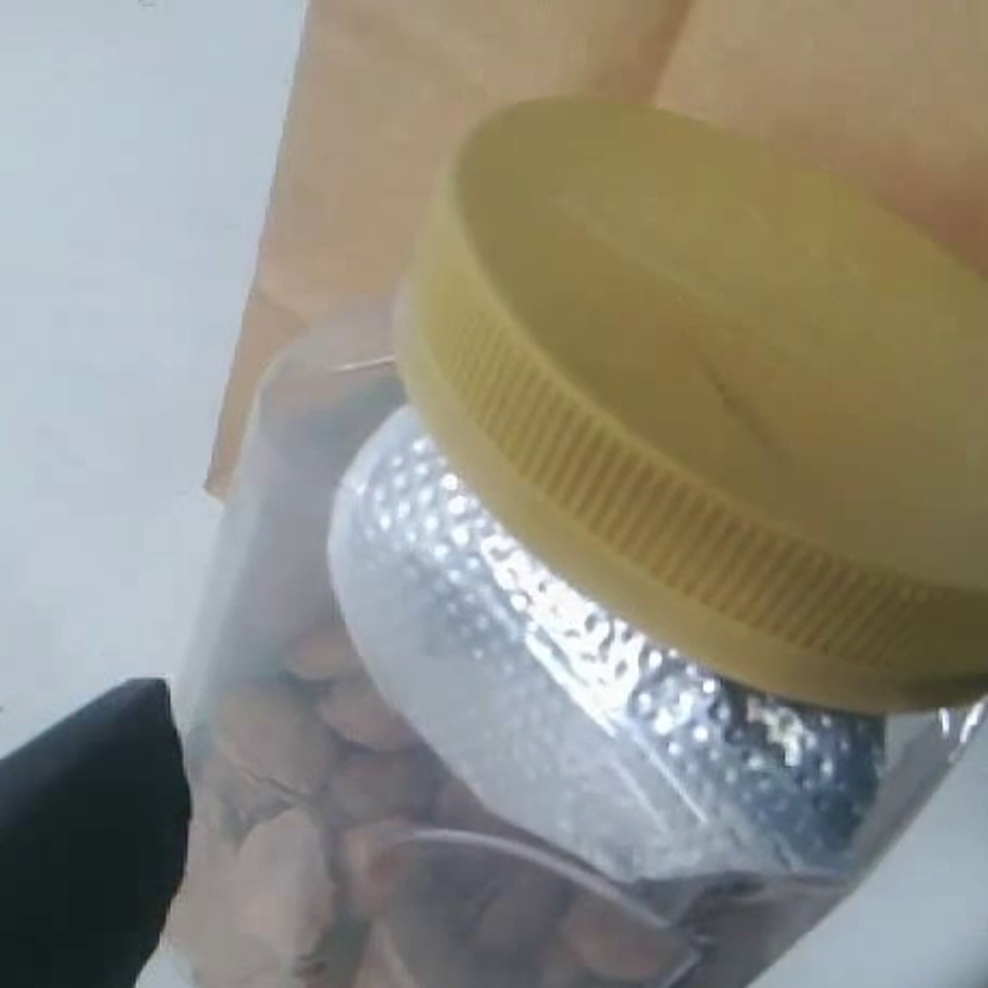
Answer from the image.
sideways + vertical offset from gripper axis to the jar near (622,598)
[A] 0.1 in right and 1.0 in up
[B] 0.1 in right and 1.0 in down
A
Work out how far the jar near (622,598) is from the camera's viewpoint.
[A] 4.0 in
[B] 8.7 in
A
